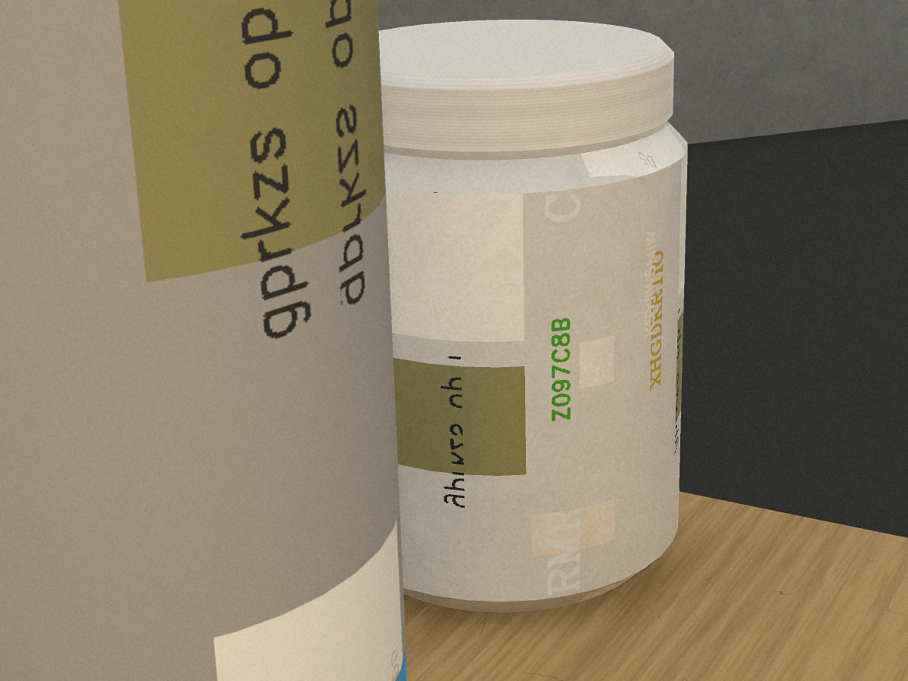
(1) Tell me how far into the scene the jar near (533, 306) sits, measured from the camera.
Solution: about 0.28 m
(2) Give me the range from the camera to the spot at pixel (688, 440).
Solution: about 2.27 m
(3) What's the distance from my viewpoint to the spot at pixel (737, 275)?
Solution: about 2.99 m
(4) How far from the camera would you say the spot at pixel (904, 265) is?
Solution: about 3.02 m
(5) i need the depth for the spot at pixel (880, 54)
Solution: about 4.14 m
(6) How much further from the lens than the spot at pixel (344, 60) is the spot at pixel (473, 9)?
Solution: about 3.53 m
